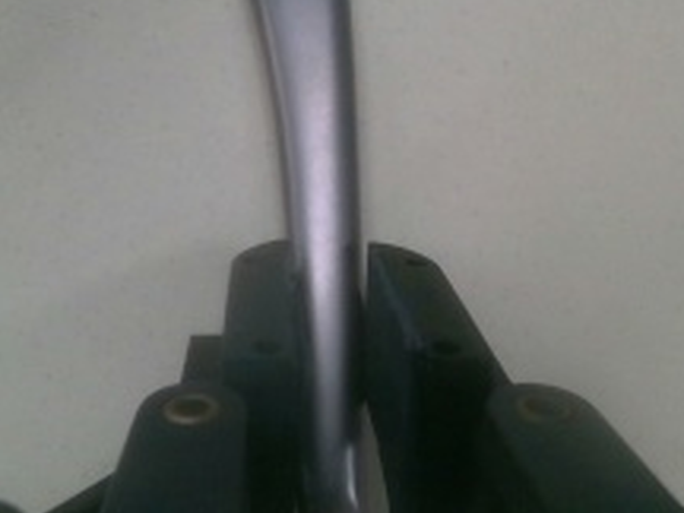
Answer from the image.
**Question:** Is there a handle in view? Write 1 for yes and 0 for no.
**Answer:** 1

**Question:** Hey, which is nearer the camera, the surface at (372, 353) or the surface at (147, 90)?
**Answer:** surface at (372, 353)

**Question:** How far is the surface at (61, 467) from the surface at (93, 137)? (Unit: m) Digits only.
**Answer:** 0.055

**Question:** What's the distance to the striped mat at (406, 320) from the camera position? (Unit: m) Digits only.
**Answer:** Not in view

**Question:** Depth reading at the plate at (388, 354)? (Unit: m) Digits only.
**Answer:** Not visible

